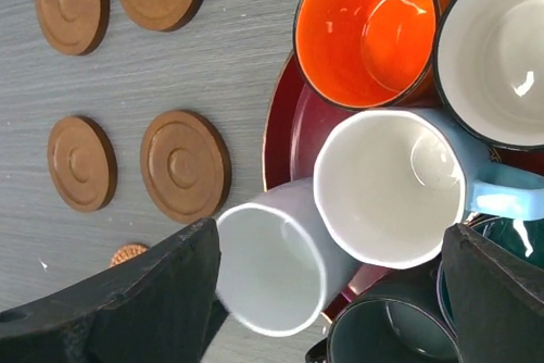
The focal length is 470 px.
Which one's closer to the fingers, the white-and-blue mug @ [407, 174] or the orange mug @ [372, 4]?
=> The white-and-blue mug.
